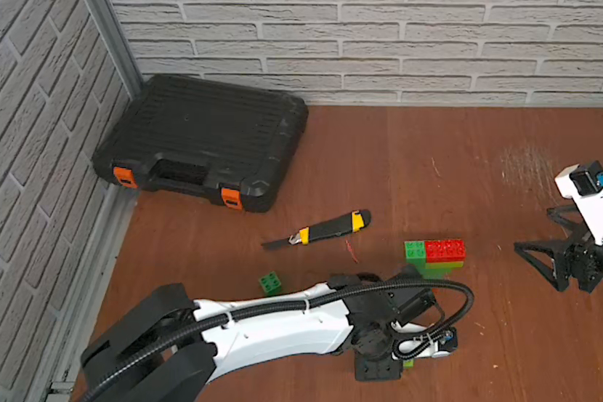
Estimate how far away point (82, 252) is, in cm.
102.3
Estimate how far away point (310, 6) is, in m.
1.071
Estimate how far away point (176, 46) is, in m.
1.146
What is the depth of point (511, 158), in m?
1.145
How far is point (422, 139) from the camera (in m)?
1.177
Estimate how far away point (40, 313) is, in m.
0.890
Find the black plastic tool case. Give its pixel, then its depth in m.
(240, 147), 1.057 m
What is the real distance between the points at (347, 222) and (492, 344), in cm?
34.4
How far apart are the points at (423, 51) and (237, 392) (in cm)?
75.8
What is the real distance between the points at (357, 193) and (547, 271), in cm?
50.7
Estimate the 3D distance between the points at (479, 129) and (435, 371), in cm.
55.6
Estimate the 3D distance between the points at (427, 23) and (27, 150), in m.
0.770
